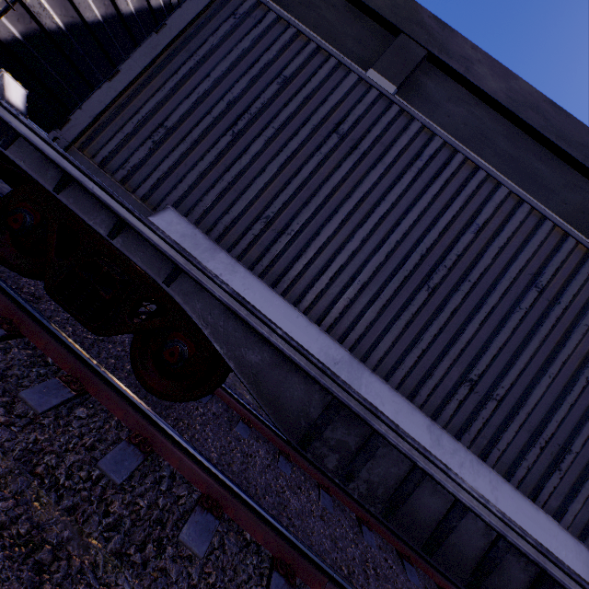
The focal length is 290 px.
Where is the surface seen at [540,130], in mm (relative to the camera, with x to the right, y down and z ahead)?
(6688, -4463, 8000)

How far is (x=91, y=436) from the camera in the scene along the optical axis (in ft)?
7.45

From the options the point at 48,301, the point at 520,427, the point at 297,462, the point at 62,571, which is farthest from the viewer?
the point at 297,462

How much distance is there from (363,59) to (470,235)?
8207 millimetres

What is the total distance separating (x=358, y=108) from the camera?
3078 mm

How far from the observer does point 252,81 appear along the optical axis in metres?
3.10

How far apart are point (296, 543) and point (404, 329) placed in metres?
2.08

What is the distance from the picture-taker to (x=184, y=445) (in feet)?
8.36

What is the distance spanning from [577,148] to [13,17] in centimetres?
1195

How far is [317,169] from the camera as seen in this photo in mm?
3016

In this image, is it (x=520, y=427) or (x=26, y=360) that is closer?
(x=26, y=360)

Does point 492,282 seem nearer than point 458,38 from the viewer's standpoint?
Yes

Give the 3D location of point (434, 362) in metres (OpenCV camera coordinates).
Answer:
(1.35, 0.65, 2.83)

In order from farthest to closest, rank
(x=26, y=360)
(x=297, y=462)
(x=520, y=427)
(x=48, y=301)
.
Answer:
(x=297, y=462) → (x=48, y=301) → (x=520, y=427) → (x=26, y=360)

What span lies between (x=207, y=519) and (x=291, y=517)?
4.29 ft

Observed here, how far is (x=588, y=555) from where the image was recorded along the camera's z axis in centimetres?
259

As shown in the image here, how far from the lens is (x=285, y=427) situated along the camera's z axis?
2641 mm

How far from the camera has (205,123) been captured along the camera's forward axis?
9.92 feet

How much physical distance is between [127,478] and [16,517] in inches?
27.3

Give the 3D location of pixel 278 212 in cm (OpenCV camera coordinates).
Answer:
(-16, -82, 295)

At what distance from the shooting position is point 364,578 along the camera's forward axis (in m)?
3.19

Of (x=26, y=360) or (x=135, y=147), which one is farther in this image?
(x=135, y=147)

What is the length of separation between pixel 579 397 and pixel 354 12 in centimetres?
1088
